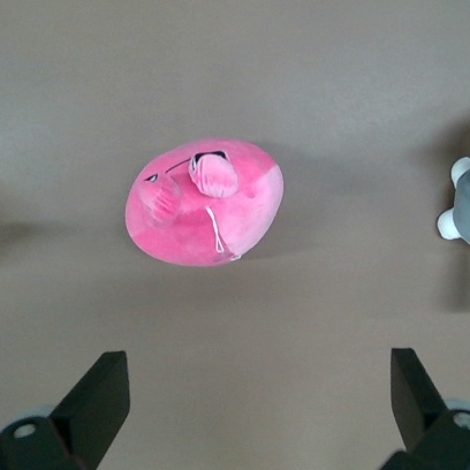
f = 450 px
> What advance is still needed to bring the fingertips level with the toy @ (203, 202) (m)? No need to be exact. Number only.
0.29
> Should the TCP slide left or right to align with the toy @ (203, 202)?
left
